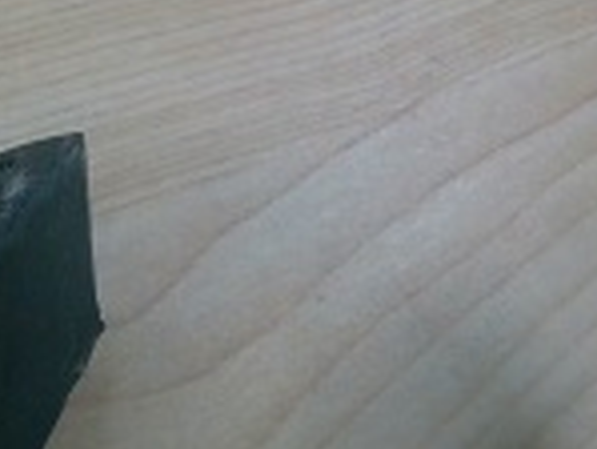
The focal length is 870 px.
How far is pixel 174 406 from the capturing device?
111 mm

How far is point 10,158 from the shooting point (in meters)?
0.09

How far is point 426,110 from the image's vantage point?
14.1cm

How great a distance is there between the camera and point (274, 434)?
0.11 m

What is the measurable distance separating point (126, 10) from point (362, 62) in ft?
0.13

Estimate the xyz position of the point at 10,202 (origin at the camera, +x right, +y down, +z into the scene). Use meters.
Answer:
(-0.026, -0.002, 0.079)

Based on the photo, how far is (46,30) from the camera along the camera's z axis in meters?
0.14

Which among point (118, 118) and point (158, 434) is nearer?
point (158, 434)

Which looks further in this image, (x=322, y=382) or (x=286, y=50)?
(x=286, y=50)

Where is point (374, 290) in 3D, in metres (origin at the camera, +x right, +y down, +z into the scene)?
(0.011, 0.009, 0.123)

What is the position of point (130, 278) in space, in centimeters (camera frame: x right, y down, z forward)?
(-2.3, 0.7, 11.8)

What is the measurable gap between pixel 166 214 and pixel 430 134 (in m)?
0.04

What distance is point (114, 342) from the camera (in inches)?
4.47

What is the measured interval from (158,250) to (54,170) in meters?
0.04

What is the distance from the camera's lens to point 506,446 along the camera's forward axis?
0.376 ft

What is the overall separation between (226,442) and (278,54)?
0.210ft

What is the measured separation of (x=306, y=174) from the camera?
131mm

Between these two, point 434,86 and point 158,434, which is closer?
point 158,434

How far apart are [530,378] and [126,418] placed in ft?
0.18

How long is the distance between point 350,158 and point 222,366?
39 millimetres

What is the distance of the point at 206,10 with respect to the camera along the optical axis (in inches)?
5.68
